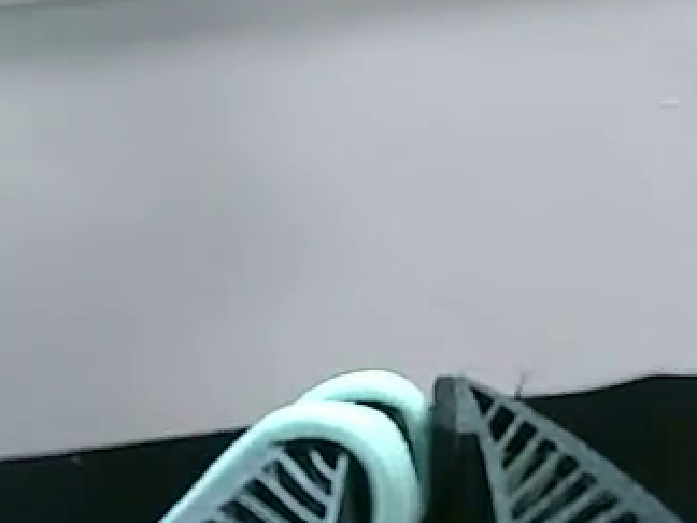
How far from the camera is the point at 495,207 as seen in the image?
474 millimetres

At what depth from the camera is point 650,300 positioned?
20.00 inches

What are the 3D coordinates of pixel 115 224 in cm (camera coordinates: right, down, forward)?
(-10.2, -1.6, 45.3)

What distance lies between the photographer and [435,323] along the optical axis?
0.504 metres

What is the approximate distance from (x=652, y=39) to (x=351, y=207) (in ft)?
0.546

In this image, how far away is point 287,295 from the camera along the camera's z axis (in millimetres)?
487

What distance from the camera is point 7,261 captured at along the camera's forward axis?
18.08 inches

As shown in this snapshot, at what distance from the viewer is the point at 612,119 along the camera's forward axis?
46.6 cm

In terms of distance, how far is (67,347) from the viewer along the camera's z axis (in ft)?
1.616

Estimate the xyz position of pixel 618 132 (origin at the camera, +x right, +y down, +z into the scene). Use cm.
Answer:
(13.4, -6.5, 46.9)

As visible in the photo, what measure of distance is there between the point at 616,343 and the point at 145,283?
0.817ft

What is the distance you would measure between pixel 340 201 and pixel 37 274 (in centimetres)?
13.8

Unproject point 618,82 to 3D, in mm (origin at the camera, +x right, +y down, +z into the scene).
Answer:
(130, -87, 458)

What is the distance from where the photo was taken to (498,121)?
455 mm

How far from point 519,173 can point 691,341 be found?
0.153m

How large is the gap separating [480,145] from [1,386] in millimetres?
258

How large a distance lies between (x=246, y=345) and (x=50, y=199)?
11.8 centimetres

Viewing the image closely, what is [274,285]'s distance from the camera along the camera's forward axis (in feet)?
1.583
